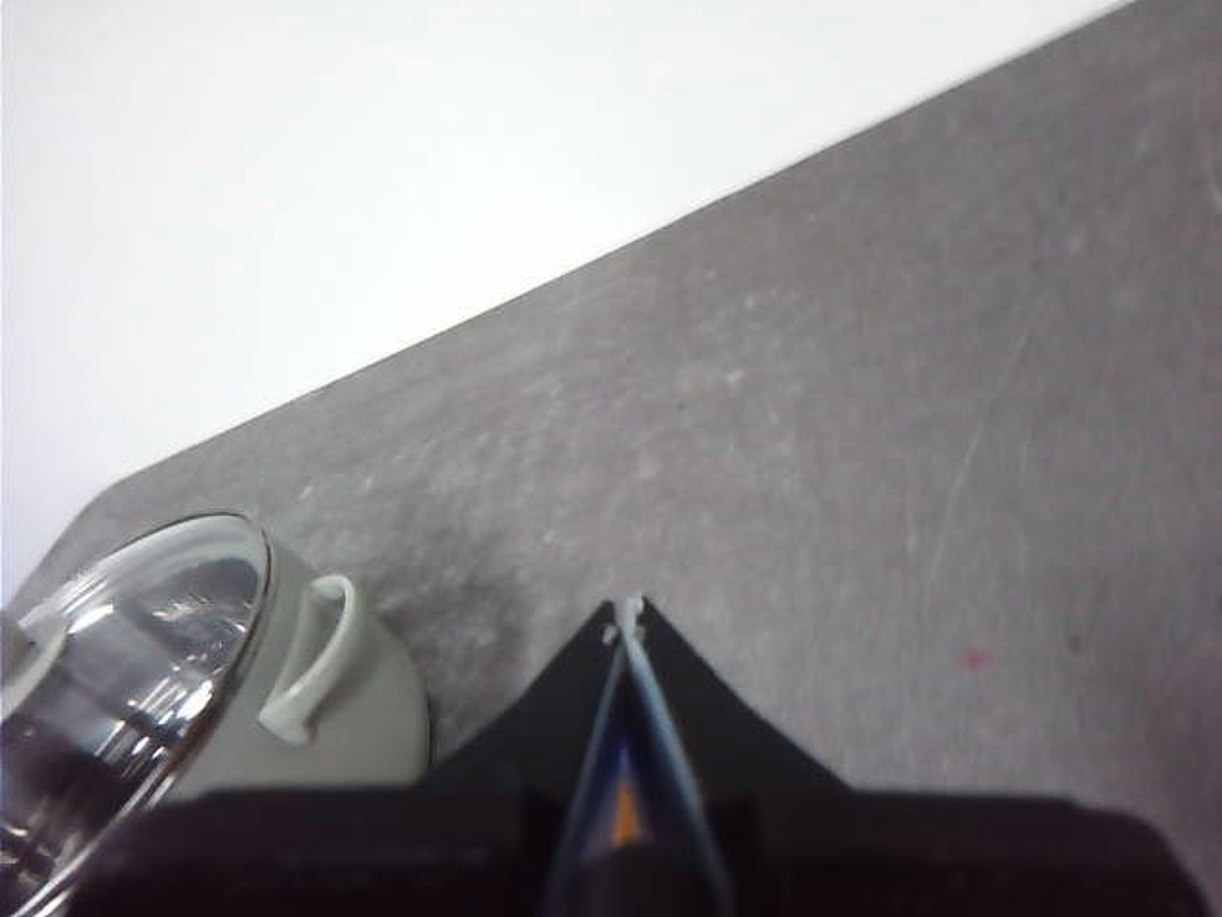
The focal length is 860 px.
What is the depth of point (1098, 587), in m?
0.34
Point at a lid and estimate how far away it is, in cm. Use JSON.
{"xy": [117, 663], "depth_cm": 47.1}
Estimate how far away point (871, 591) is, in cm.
39.0
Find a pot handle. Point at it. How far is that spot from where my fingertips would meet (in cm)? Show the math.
Where the fingertips would meet: pixel (625, 621), depth ≈ 13.4 cm
Pot handle: pixel (298, 688), depth ≈ 34.0 cm
Forward = object depth - fingertip depth = 34.0 - 13.4 = 20.6 cm
Right of the fingertips ≈ -12.9 cm
Down from the fingertips ≈ 6.6 cm
Straight-line distance = √(forward² + right² + down²) = √(20.6² + (-12.9)² + 6.6²) = 25.2 cm
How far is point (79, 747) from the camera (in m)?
0.46
